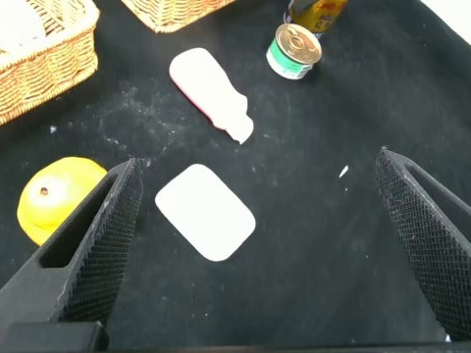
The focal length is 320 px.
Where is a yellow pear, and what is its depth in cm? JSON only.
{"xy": [57, 196], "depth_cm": 19.8}
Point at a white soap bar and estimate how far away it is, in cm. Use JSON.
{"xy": [206, 212], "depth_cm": 29.5}
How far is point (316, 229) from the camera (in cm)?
34.2
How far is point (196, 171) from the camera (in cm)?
31.2
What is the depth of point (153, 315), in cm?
25.8
